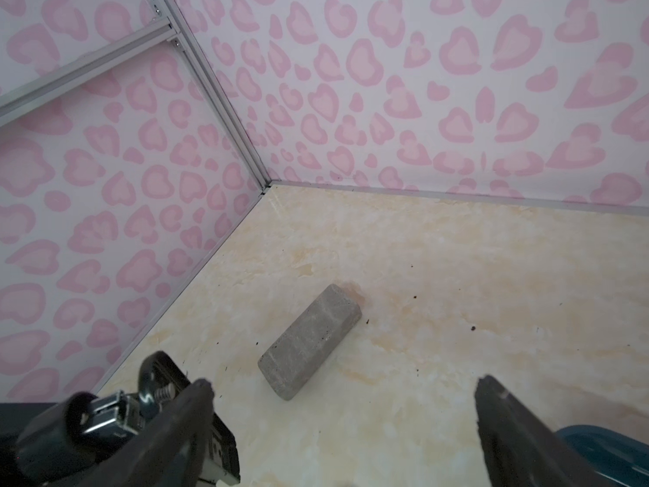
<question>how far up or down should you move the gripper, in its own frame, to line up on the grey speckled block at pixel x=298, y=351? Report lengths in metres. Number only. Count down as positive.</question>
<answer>0.248</answer>
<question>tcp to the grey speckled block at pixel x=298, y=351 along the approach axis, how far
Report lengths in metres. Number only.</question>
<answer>0.234</answer>
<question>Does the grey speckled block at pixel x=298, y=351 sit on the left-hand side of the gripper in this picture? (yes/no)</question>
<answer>Yes.</answer>
